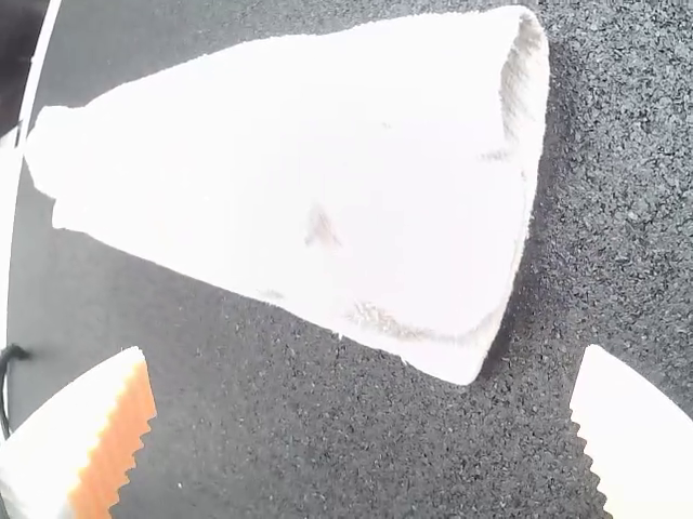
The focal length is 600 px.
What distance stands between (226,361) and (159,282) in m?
0.079

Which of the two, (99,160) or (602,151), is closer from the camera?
(602,151)

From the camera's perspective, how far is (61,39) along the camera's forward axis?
581mm

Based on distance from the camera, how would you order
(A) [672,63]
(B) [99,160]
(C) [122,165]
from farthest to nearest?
(B) [99,160] → (C) [122,165] → (A) [672,63]

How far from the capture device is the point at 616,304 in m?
0.138

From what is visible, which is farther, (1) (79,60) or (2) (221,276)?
(1) (79,60)

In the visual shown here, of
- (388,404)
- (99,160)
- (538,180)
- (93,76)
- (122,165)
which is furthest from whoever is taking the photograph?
(93,76)

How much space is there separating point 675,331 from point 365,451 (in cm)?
11.2

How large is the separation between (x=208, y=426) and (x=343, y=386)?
9.6 centimetres

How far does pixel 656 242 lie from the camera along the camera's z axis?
0.130 metres

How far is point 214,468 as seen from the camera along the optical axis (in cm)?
26.2

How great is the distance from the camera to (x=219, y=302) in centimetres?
26.5

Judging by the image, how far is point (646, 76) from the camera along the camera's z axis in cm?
13.2

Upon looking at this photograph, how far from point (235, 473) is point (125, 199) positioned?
0.173 metres

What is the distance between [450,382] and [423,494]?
0.042m

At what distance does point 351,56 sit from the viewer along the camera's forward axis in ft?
0.617

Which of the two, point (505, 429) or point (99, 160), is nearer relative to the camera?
point (505, 429)

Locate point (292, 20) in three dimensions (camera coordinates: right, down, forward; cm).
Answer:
(-2.7, -11.1, 24.2)

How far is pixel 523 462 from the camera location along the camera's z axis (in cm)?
15.3

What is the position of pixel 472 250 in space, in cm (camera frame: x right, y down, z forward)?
(3.2, -0.6, 15.8)

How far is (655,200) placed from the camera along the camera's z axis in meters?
0.131

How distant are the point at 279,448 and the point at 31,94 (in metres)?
0.757

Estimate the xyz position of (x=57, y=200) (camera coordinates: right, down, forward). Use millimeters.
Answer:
(-255, -61, 454)
